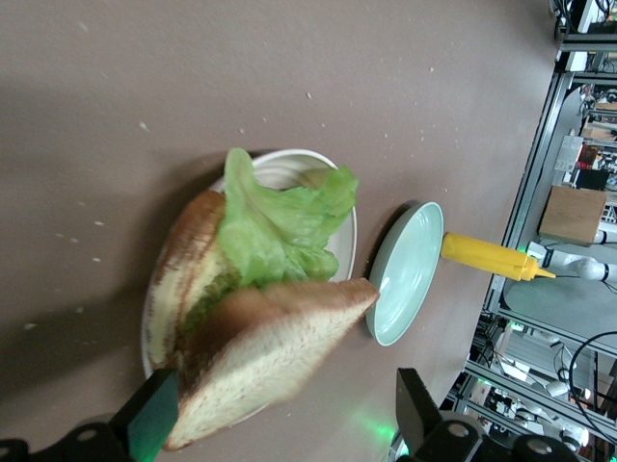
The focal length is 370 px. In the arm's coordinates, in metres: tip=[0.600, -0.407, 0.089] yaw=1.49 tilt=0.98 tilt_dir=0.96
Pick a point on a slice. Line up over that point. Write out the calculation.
Slice: at (257, 348)
Going straight down, the gripper lands at: (255, 355)
Error right in the picture: about 0.002 m
Error up in the picture: about 0.003 m
Picture right, in the arm's axes = (cos(yaw), sin(yaw)) = (cos(1.49), sin(1.49)) = (0.081, 0.997)
Picture up, in the arm's axes = (-sin(yaw), cos(yaw)) = (-0.997, 0.081)
Move = error right * picture right + error up * picture up = 0.002 * (0.081, 0.997) + 0.003 * (-0.997, 0.081) = (-0.003, 0.002) m
Goal = tip + move = (0.600, -0.407) + (-0.003, 0.002) = (0.597, -0.405) m
Length of the move = sqrt((-0.003)^2 + 0.002^2) = 0.004 m
Already lined up (within 0.02 m)? 0.004 < 0.02, so yes
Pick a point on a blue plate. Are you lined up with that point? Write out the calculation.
Blue plate: at (408, 255)
Going straight down, the gripper lands at: (255, 355)
Error right in the picture: about 0.348 m
Error up in the picture: about -0.151 m, after correcting for the viewing angle (in raw pixels, the point is above the landing spot)
Picture right, in the arm's axes = (cos(yaw), sin(yaw)) = (cos(1.49), sin(1.49)) = (0.081, 0.997)
Picture up, in the arm's axes = (-sin(yaw), cos(yaw)) = (-0.997, 0.081)
Move = error right * picture right + error up * picture up = 0.348 * (0.081, 0.997) + (-0.151) * (-0.997, 0.081) = (0.179, 0.335) m
Goal = tip + move = (0.600, -0.407) + (0.179, 0.335) = (0.779, -0.072) m
Length of the move = sqrt(0.179^2 + 0.335^2) = 0.380 m
Lined up (within 0.02 m)? 0.380 >= 0.02, so no
